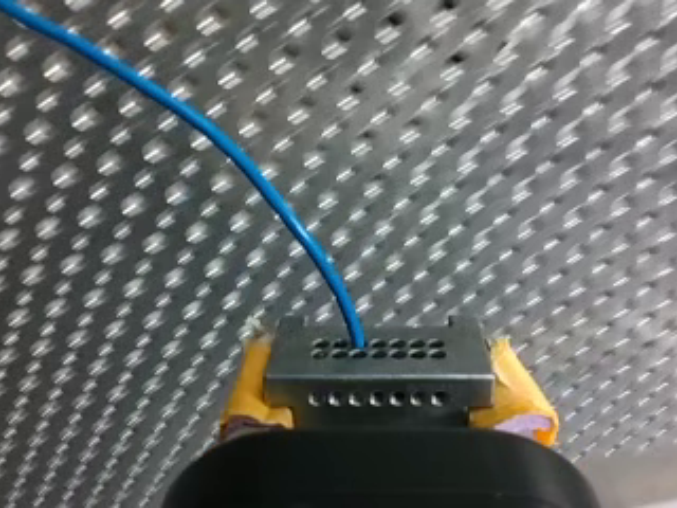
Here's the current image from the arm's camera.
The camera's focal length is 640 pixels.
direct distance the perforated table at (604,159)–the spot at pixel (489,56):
6.8 cm.
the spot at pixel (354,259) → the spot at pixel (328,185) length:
4.0 cm.
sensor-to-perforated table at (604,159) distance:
26.1 cm.
